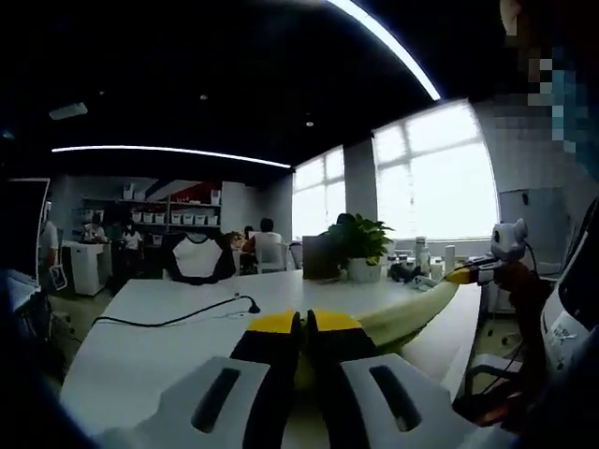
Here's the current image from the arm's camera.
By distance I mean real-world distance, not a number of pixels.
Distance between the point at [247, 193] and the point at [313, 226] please about 252.0 cm
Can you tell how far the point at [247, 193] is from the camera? about 551.3 cm
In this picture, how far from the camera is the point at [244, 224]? about 524.5 cm
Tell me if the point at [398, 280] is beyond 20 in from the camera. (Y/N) Y
